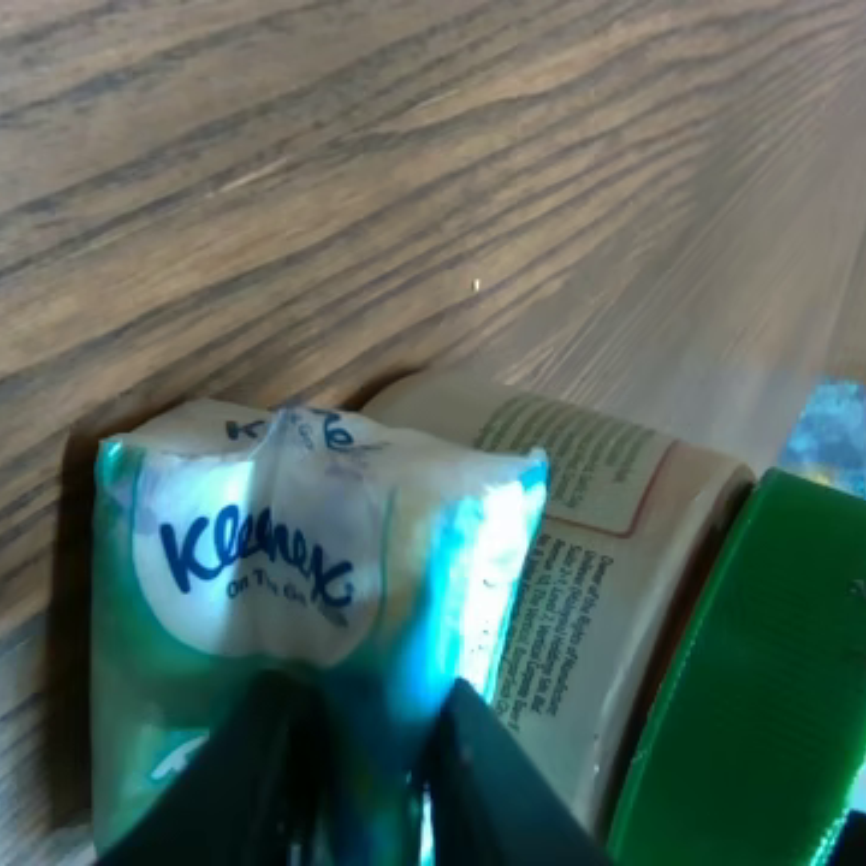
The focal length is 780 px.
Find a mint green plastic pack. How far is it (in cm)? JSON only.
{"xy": [311, 532], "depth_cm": 8.1}
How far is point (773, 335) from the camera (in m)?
0.46
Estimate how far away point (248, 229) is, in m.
0.10
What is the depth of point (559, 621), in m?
0.10
